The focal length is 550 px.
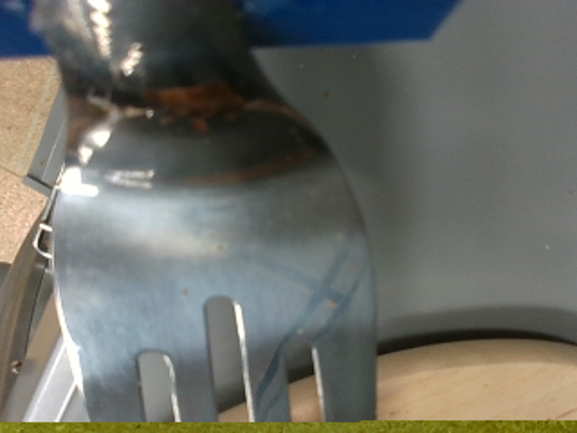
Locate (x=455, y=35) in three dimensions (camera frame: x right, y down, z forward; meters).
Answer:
(0.030, -0.034, 0.106)

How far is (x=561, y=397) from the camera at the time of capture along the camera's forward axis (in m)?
0.129

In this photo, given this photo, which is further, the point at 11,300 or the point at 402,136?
the point at 11,300

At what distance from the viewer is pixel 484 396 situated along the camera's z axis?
0.415ft

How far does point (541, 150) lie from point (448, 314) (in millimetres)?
45

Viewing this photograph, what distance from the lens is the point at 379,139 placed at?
115mm

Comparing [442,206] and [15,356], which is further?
[15,356]

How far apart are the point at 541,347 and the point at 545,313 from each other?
0.014 m

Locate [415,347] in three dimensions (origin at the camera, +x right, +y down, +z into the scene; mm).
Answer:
(30, 34, 141)

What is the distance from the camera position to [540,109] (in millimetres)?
114

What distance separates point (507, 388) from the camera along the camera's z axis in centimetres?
12.6

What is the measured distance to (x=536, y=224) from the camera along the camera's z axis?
12.7 cm

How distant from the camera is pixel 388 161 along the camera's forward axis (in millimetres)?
118

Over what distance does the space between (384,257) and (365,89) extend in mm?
40

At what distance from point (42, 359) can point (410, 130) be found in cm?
11.1

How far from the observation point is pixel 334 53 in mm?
107
